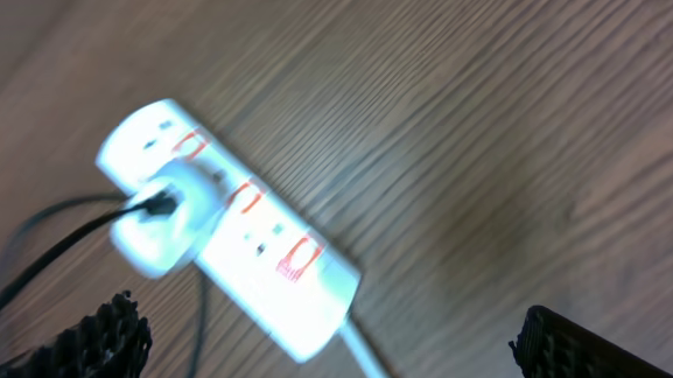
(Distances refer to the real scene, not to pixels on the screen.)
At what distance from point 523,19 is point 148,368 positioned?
371 mm

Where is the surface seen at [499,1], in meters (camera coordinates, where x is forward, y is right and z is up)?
(0.251, 0.110, 0.126)

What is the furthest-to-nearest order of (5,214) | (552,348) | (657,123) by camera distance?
(5,214)
(657,123)
(552,348)

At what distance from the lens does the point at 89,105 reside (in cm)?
30.4

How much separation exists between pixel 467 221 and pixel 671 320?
13.6 cm

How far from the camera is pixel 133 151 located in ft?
0.874

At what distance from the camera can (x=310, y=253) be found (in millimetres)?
248

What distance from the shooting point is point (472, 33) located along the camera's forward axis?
254mm

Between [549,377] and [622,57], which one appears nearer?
[549,377]

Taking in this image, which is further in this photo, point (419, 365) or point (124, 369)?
point (419, 365)

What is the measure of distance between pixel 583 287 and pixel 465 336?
0.081 m

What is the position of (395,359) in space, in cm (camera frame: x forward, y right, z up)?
(26.0, 4.1, -11.7)

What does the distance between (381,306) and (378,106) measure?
138mm

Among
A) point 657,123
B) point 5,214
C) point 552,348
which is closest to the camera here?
point 552,348

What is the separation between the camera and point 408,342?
0.849 feet

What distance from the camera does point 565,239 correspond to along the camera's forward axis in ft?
0.796

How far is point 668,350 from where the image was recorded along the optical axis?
0.763 feet

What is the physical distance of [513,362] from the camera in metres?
0.247

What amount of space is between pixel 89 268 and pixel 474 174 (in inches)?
11.92

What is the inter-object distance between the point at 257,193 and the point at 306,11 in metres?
0.137

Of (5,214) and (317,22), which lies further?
(5,214)

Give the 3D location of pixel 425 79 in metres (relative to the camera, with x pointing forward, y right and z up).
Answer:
(0.259, 0.061, 0.075)

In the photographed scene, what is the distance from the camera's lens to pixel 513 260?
24.8 cm
